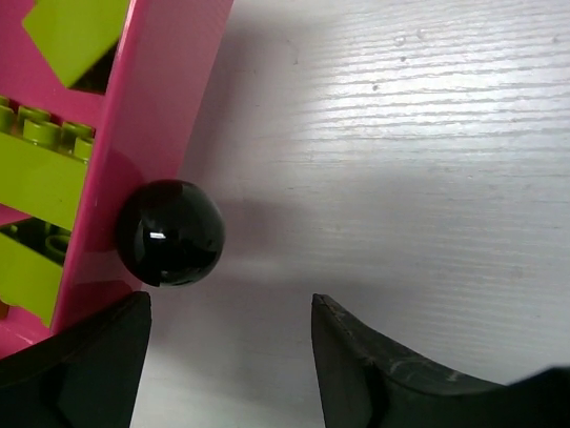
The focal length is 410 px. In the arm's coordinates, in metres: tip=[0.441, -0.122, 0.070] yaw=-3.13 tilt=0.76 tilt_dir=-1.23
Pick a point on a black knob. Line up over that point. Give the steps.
Black knob: pixel (170, 233)
Going straight down, the gripper lands at: (266, 272)
Error right in the picture: about -0.002 m
Error up in the picture: about 0.029 m
Picture right, in the arm's axes = (cos(yaw), sin(yaw)) = (cos(-3.13), sin(-3.13)) = (-1.000, -0.012)
Picture up, in the arm's axes = (-sin(yaw), cos(yaw)) = (0.012, -1.000)
Move = error right * picture right + error up * picture up = -0.002 * (-1.000, -0.012) + 0.029 * (0.012, -1.000) = (0.002, -0.029) m
New position = tip + move = (0.441, -0.122) + (0.002, -0.029) = (0.443, -0.151) m
Length of the move = sqrt(0.002^2 + (-0.029)^2) = 0.029 m
Already lined up (within 0.02 m)? 0.029 >= 0.02, so no
